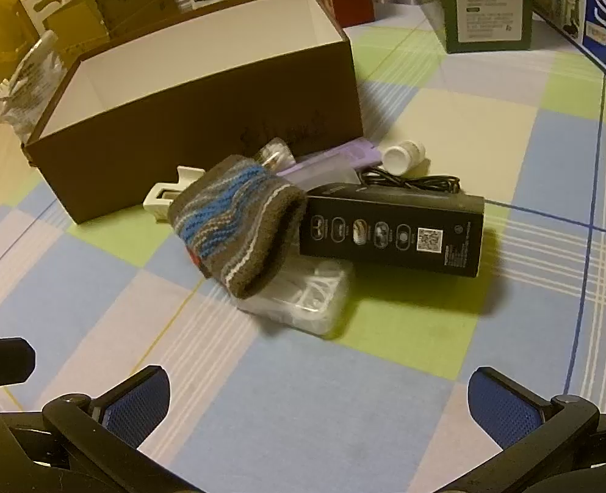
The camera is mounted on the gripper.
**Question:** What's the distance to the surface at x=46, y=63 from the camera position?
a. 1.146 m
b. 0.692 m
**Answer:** a

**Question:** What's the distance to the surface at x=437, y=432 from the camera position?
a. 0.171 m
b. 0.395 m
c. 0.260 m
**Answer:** c

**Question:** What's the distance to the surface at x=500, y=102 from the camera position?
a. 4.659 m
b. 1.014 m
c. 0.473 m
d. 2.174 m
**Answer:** c

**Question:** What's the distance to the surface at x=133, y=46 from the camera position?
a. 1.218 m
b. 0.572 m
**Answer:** b

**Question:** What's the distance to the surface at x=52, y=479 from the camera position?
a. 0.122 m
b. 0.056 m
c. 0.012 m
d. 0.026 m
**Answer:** b

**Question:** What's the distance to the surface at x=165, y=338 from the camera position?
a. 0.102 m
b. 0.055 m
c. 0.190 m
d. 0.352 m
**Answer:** d

